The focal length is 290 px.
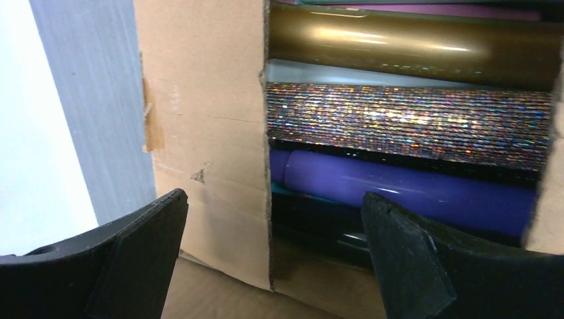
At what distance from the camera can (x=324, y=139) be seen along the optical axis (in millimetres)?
178

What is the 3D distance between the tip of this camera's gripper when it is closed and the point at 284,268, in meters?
0.05

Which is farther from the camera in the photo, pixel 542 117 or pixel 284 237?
pixel 284 237

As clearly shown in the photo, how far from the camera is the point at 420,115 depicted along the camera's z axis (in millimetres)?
154

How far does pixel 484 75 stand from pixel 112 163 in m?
0.46

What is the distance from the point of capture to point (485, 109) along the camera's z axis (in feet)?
0.46

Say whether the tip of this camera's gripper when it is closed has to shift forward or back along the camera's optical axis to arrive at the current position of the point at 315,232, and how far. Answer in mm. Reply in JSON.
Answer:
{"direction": "forward", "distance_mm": 33}

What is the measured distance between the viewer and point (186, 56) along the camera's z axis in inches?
5.74

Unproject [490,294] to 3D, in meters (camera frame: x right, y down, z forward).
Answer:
(0.045, 0.029, 0.061)

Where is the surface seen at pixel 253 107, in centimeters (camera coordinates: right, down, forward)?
(-1.3, -2.4, 12.8)

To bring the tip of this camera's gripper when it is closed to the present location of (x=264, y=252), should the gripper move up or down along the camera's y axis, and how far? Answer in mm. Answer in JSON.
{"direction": "down", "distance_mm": 30}

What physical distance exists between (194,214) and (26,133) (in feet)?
1.43

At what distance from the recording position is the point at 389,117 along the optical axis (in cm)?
16.0

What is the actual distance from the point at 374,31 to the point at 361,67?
20mm

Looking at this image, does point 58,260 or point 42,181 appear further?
point 42,181

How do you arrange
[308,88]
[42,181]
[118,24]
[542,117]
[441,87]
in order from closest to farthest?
[542,117]
[441,87]
[308,88]
[118,24]
[42,181]

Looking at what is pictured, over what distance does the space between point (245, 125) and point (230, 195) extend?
4.1cm

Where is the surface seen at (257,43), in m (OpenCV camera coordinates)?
(-0.010, -0.048, 0.119)

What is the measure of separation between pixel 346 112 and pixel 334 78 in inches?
0.98

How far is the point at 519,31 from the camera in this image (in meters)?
0.13

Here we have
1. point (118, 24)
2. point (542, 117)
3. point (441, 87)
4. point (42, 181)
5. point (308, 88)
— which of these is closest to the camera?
point (542, 117)

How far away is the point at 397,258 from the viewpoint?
10.7 centimetres

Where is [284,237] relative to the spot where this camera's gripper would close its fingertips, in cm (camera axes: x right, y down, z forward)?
(0.5, 3.4, 4.4)

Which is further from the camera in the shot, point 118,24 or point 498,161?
point 118,24

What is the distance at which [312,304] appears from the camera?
0.15 m

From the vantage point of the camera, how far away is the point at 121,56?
0.36 m

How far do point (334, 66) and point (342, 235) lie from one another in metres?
0.10
